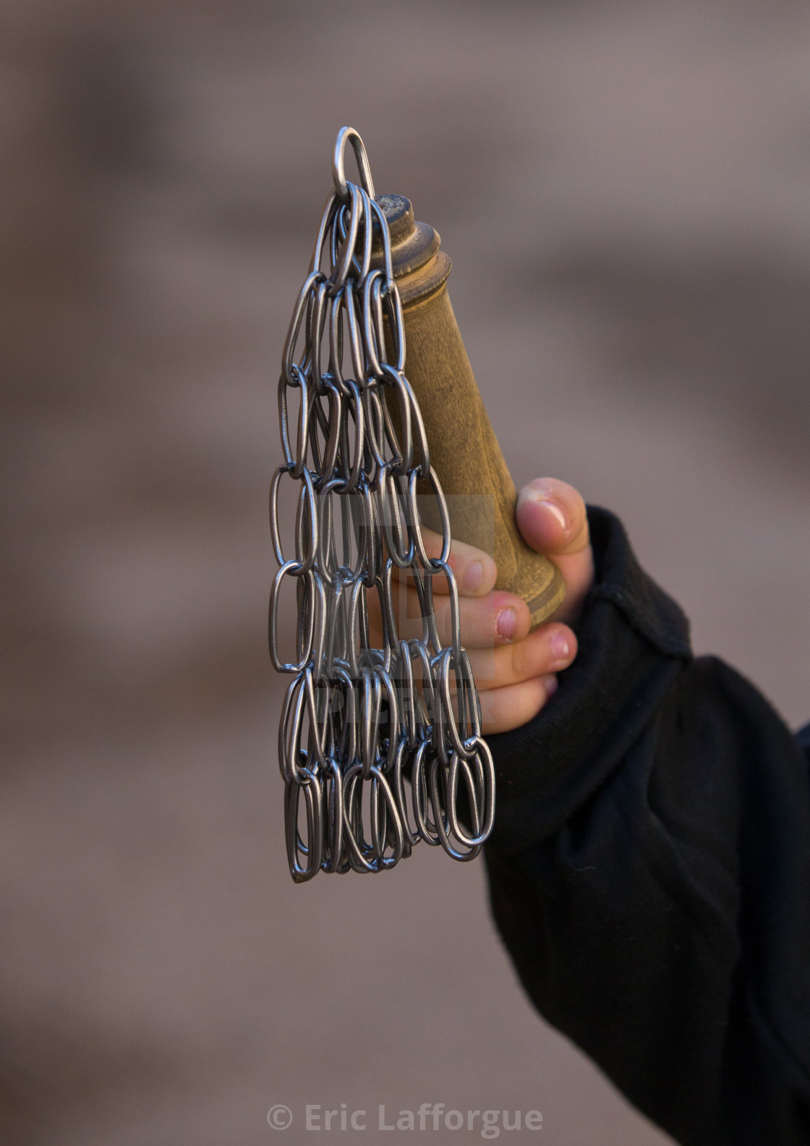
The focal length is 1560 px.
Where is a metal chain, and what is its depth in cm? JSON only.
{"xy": [355, 563], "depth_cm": 36.7}
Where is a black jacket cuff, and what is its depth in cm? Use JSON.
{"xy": [590, 696], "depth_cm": 45.5}
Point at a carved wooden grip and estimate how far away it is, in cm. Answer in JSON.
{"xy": [460, 418], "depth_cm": 38.1}
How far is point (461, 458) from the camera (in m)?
0.39
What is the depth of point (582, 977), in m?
0.49
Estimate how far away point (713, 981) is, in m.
0.49
